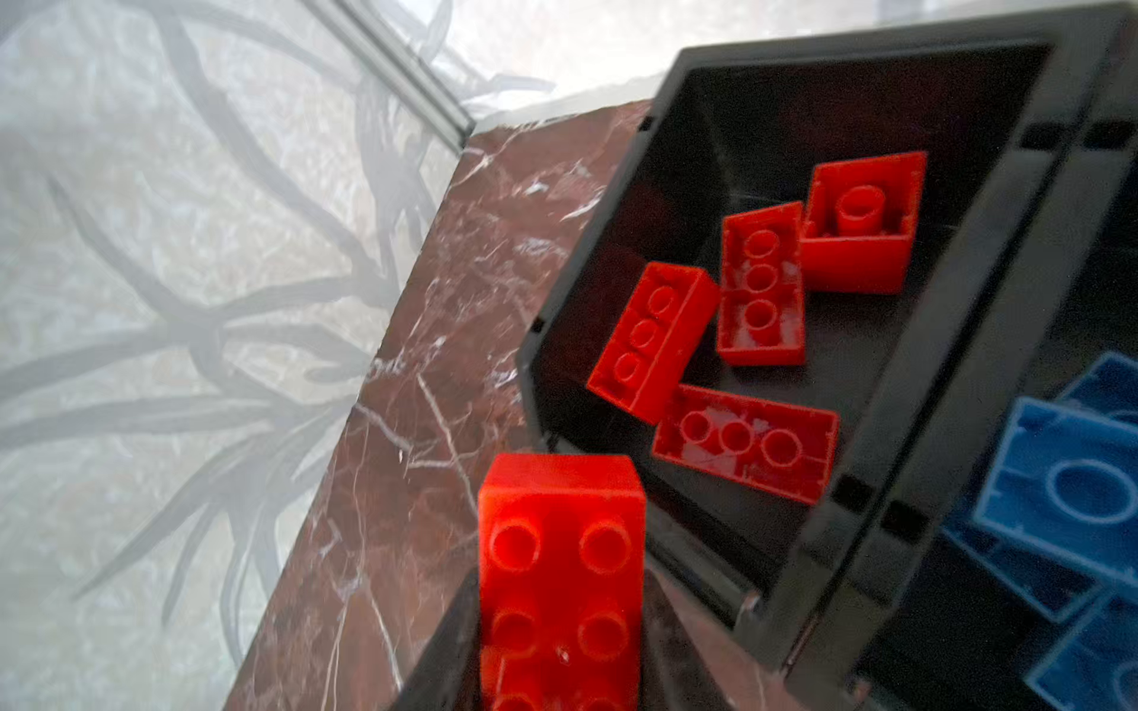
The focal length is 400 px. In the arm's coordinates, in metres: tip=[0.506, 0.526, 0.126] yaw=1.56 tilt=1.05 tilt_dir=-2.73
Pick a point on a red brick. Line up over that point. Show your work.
Red brick: pixel (559, 554)
Spot straight below the gripper: (672, 578)
Offset right in the image ≈ 0.014 m, ignoring height (the point only appears left of the landing spot because of the viewpoint)
Offset up in the image ≈ 0.006 m
Image right, in the arm's axes = (cos(yaw), sin(yaw)) = (cos(1.56), sin(1.56)) = (0.011, 1.000)
Image up, in the arm's axes = (-sin(yaw), cos(yaw)) = (-1.000, 0.011)
Move = offset right · image right + offset up · image up = 0.014 · (0.011, 1.000) + 0.006 · (-1.000, 0.011) = (-0.006, 0.014) m
Target = tip + move = (0.506, 0.526) + (-0.006, 0.014) = (0.500, 0.540) m
Distance to move = √((-0.006)² + 0.014²) = 0.015 m
Already lined up (within 0.02 m)? 0.015 < 0.02, so yes
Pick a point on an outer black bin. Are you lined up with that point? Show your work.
Outer black bin: pixel (831, 98)
Spot straight below the gripper: (672, 578)
Offset right in the image ≈ 0.086 m
Offset up in the image ≈ 0.142 m
Image right, in the arm's axes = (cos(yaw), sin(yaw)) = (cos(1.56), sin(1.56)) = (0.011, 1.000)
Image up, in the arm's axes = (-sin(yaw), cos(yaw)) = (-1.000, 0.011)
Move = offset right · image right + offset up · image up = 0.086 · (0.011, 1.000) + 0.142 · (-1.000, 0.011) = (-0.141, 0.088) m
Target = tip + move = (0.506, 0.526) + (-0.141, 0.088) = (0.365, 0.614) m
Distance to move = √((-0.141)² + 0.088²) = 0.166 m
Lined up (within 0.02 m)? 0.166 ≥ 0.02, so no
